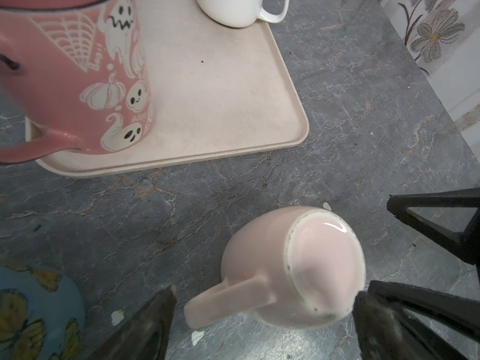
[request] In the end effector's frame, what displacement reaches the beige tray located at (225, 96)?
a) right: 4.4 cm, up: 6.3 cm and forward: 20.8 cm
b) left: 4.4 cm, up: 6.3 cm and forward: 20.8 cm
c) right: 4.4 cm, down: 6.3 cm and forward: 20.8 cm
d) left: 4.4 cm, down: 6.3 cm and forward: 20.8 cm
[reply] b)
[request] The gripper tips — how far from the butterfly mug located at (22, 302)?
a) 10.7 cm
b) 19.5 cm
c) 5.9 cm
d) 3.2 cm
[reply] a)
